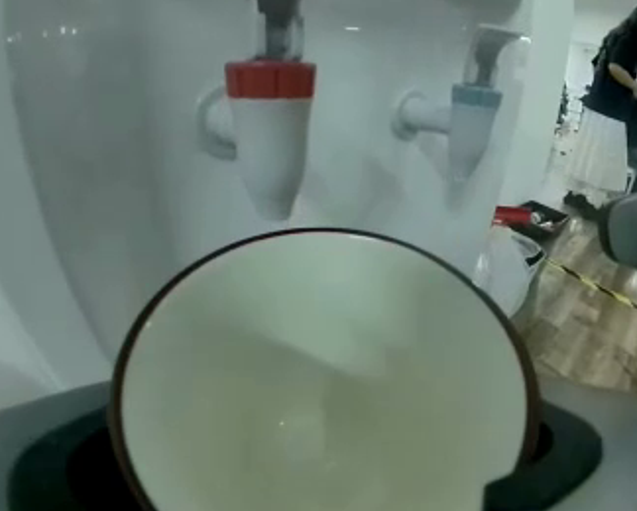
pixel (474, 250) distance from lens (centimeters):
23.5
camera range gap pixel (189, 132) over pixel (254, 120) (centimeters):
3.3
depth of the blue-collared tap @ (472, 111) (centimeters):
11.7
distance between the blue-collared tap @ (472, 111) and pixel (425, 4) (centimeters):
7.0
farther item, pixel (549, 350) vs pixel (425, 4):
pixel (549, 350)
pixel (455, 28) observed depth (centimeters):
13.8
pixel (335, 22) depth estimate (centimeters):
10.4
